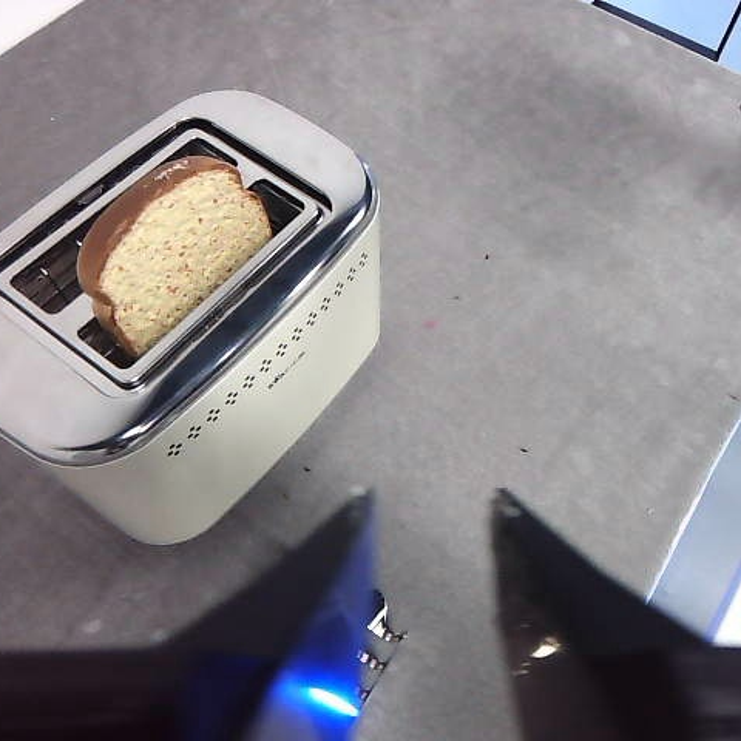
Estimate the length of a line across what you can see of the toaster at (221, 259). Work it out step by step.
True size ≈ 25.1 cm
Endpoints: (28, 453), (339, 142)
Apparent size = √((339 - 28)² + (453 - 142)²) = 440 px
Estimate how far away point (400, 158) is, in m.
0.68
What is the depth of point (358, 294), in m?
0.46
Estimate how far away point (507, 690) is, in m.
0.46
